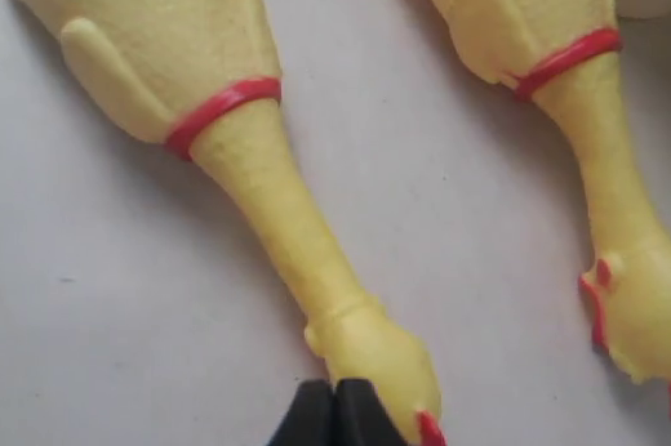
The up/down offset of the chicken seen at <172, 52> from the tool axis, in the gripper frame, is 61 millimeters up.
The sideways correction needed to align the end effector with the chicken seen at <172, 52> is 55 millimeters left.
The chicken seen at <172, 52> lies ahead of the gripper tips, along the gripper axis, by 134 millimeters.
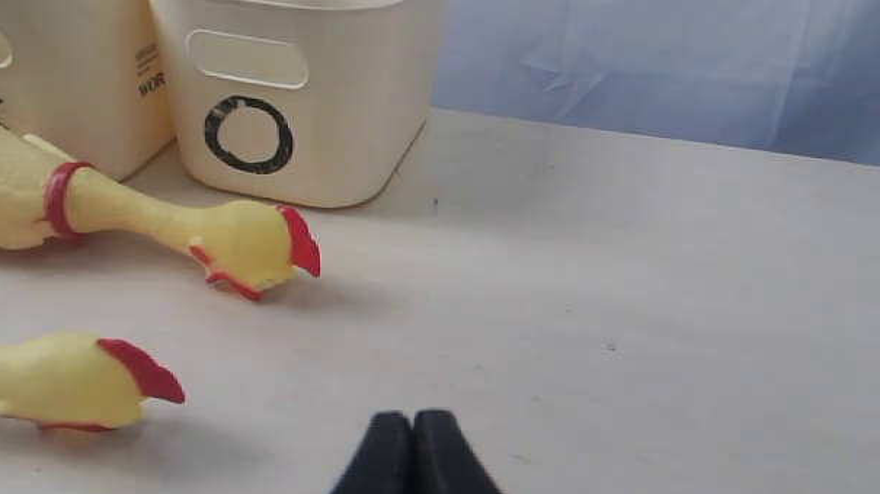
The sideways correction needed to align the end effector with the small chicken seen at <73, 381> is 138 millimeters left.
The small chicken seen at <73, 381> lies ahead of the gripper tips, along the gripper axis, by 164 millimeters.
